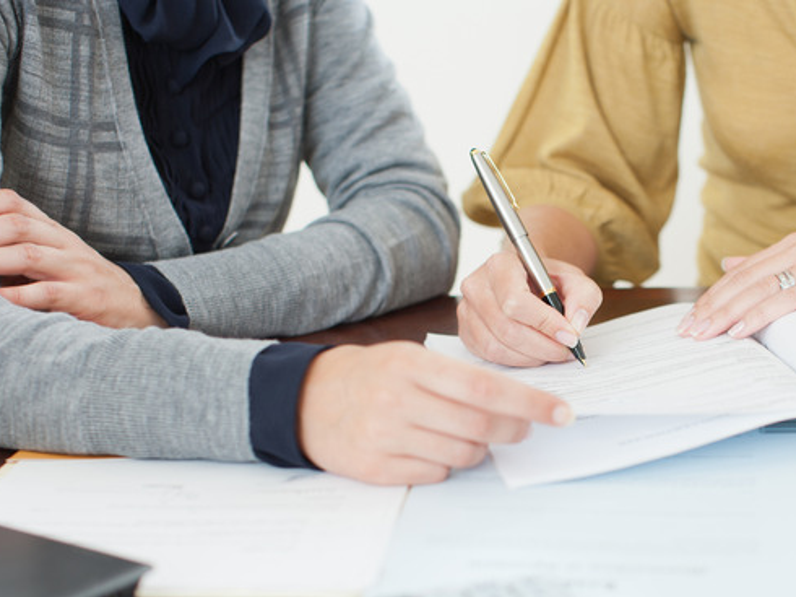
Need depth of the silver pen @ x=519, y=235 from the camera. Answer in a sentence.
The photo places the silver pen @ x=519, y=235 at a depth of 0.947 meters.
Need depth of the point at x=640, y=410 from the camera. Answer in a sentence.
The photo places the point at x=640, y=410 at a depth of 0.781 meters.
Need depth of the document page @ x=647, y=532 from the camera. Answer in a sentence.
The photo places the document page @ x=647, y=532 at a depth of 0.705 meters.
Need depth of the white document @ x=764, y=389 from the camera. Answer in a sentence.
The photo places the white document @ x=764, y=389 at a depth of 0.802 meters.
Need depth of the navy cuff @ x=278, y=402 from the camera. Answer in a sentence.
The photo places the navy cuff @ x=278, y=402 at a depth of 0.765 meters.
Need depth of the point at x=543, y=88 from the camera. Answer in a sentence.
The photo places the point at x=543, y=88 at a depth of 1.284 meters.
